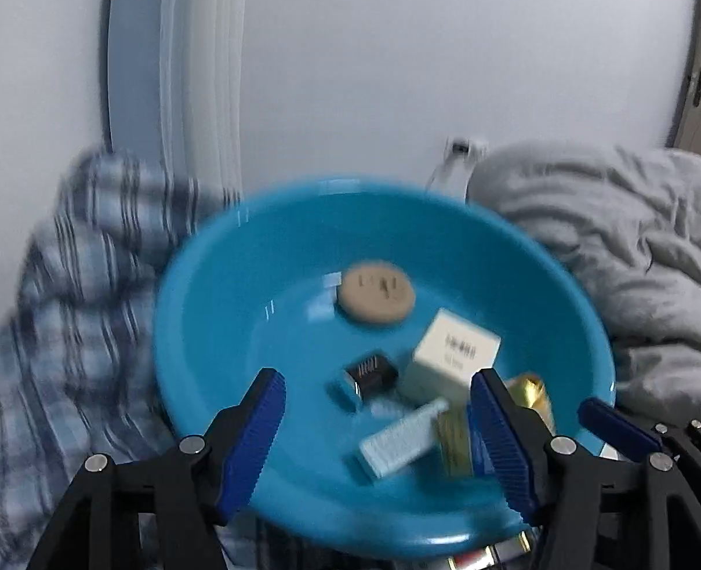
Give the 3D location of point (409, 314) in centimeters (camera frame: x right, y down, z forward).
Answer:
(6.1, 3.1, 36.8)

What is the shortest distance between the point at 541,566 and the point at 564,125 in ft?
5.29

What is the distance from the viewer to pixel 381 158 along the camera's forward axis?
1287 mm

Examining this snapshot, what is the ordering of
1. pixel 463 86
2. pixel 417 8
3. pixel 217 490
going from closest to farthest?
pixel 217 490
pixel 417 8
pixel 463 86

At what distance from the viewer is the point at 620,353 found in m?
0.25

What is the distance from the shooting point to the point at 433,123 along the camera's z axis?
3.955ft

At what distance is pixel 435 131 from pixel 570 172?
0.97 metres

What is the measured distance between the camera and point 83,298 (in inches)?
8.90

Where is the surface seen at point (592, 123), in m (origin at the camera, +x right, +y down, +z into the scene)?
(1.043, -0.714, 1.177)

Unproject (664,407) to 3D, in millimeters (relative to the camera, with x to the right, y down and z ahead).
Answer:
(243, 99, 186)

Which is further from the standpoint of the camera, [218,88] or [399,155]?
[399,155]

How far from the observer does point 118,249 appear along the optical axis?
0.26 m

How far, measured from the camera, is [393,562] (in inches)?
6.53

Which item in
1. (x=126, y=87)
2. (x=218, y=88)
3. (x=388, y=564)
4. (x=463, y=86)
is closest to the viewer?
(x=388, y=564)

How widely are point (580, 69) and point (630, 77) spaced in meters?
0.32

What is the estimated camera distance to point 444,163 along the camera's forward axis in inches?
50.81

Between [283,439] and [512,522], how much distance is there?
17.4 centimetres

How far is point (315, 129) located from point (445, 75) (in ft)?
1.68

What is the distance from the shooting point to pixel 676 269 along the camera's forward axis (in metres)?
0.26

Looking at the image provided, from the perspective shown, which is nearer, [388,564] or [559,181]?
[388,564]

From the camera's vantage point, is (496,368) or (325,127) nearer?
(496,368)

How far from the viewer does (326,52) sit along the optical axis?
102.5 centimetres

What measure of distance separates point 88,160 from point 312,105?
1030 mm
